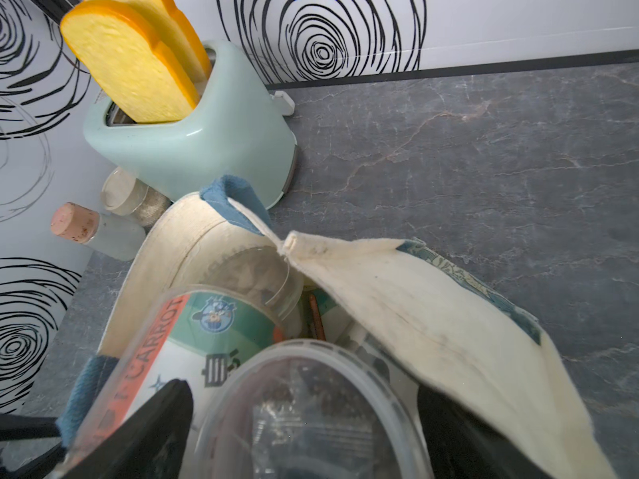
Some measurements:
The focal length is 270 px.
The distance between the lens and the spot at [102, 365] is 0.138 m.
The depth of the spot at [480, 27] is 0.339 m.
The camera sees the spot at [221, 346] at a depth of 0.112 m.
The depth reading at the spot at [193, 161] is 0.269 m.
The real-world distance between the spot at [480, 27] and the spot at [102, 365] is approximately 0.482 m.
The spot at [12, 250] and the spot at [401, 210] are 0.649 m apart.
